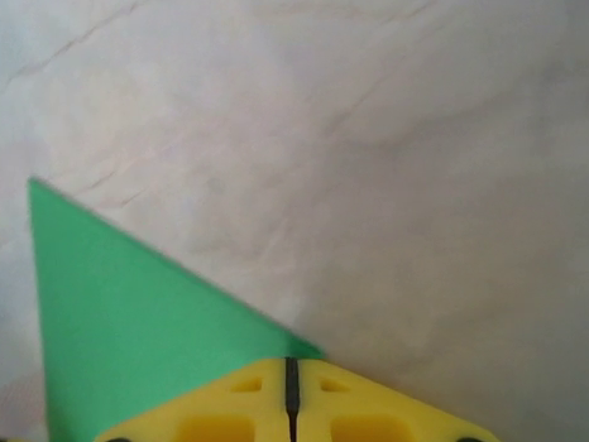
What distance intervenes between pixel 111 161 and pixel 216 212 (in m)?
0.032

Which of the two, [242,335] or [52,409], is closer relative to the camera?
[242,335]

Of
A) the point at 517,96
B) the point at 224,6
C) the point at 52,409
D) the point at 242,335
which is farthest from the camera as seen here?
the point at 52,409

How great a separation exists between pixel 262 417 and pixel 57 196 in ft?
0.287

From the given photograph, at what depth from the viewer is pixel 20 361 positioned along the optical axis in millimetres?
172

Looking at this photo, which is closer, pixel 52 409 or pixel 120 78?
pixel 120 78

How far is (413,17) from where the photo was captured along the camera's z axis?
6.4 cm

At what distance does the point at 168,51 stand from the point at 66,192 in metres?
0.054

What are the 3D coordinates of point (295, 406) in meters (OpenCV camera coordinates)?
(0.000, 0.027, 0.073)

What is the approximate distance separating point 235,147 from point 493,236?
0.149 feet

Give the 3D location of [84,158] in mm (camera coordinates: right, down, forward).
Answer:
(-50, -15, 115)

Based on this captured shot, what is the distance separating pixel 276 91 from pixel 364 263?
0.031 m

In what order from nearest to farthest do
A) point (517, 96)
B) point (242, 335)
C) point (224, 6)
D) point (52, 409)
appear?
point (517, 96), point (224, 6), point (242, 335), point (52, 409)

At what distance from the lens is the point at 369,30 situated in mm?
68

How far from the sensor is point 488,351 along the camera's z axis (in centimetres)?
7.3

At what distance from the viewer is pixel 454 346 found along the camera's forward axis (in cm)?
7.6

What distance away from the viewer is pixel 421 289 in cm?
7.6

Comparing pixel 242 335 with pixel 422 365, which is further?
pixel 242 335

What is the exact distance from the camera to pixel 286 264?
0.090 meters

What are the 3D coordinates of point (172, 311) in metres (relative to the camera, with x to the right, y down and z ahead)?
(-0.028, 0.020, 0.113)

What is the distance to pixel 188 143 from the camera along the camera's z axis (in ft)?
0.310

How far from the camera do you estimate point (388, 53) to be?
68 millimetres

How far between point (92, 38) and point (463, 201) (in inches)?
3.21
